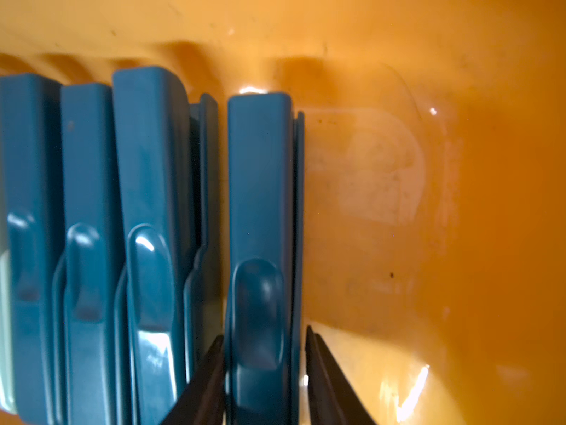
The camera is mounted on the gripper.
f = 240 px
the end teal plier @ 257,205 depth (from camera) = 7.8 centimeters
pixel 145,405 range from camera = 8.7 centimeters
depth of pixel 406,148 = 9.6 centimeters
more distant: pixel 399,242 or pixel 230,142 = pixel 399,242
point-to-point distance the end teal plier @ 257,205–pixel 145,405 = 8.2 centimeters
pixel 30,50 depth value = 9.4 centimeters
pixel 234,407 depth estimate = 8.2 centimeters
